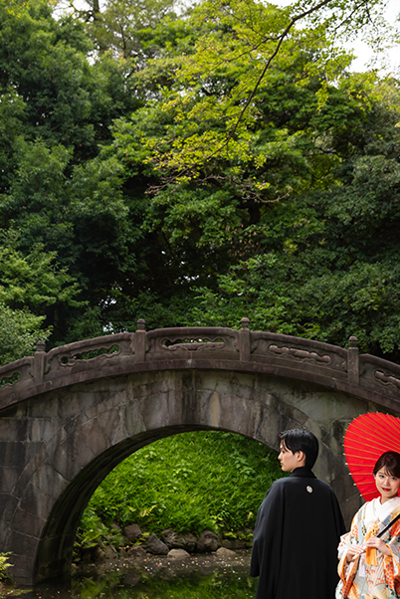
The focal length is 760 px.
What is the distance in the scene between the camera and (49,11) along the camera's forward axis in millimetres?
24102

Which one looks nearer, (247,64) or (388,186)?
(247,64)

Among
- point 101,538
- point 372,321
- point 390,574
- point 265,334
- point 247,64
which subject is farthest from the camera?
point 372,321

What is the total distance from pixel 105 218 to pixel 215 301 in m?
4.11

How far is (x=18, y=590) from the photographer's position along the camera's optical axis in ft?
41.0

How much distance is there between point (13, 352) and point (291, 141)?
29.5 ft

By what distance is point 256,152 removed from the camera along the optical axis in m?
19.9

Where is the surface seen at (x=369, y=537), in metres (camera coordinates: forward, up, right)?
(4.45, -1.40, 1.00)

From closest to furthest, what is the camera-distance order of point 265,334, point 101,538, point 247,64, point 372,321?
point 247,64
point 265,334
point 101,538
point 372,321

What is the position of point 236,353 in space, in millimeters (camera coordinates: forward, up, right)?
(12240, -877, 588)

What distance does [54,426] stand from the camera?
13205 millimetres

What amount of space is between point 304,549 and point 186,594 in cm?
845

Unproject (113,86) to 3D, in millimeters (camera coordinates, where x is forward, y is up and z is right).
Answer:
(24346, 6862, -2766)

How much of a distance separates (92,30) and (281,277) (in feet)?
40.1

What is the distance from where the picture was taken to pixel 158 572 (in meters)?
14.5

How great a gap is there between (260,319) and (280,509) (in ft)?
48.2

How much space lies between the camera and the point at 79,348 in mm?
13053

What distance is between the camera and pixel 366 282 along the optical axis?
19.3m

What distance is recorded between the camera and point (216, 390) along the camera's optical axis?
12.6 m

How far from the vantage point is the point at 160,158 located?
10.0 metres

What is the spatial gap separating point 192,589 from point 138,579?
120 centimetres

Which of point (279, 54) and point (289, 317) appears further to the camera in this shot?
point (289, 317)

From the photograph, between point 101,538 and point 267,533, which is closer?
point 267,533
